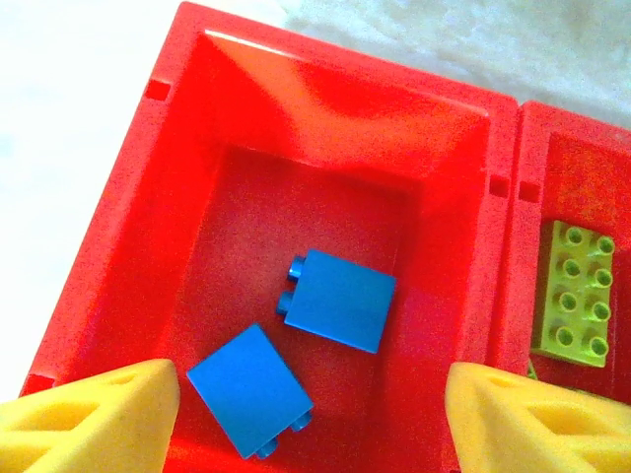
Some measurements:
> On which side of the red tray at (277,143) do the gripper's jaws appear in the photo, left or right?
right
> In the picture, would the red tray at (277,143) be moved right or left to get to the lime green lego at (573,312)?
right
> Reply with right or left: which side of the lime green lego at (573,312) is the blue cube at (246,384) on in the image?
left
